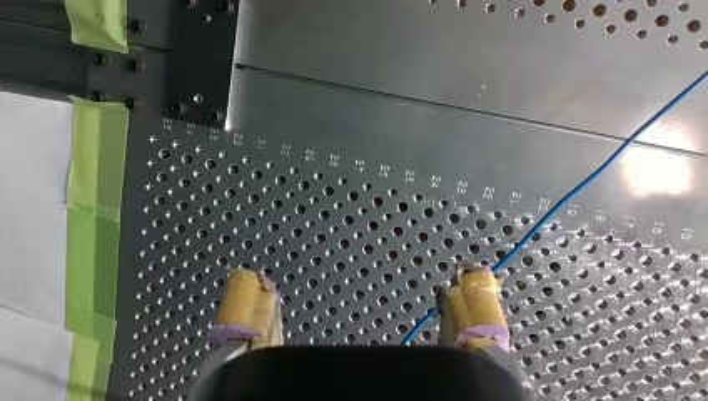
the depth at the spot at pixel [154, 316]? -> 0.449 meters
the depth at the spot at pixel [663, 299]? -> 0.369 meters
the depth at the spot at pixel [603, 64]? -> 0.341 meters
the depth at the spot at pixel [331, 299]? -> 0.415 meters
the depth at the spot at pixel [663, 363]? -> 0.379 meters
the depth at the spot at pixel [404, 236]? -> 0.393 meters
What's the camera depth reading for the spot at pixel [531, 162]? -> 0.364 meters
